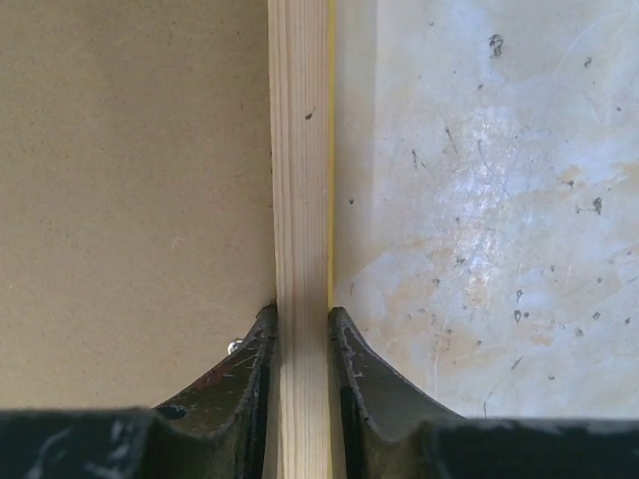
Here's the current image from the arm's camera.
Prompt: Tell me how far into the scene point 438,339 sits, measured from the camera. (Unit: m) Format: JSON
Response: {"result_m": 0.160}

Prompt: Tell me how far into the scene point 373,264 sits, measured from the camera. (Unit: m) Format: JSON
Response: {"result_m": 0.154}

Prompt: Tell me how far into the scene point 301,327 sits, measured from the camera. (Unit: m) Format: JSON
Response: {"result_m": 0.138}

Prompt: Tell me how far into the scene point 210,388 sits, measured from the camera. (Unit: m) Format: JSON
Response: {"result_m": 0.084}

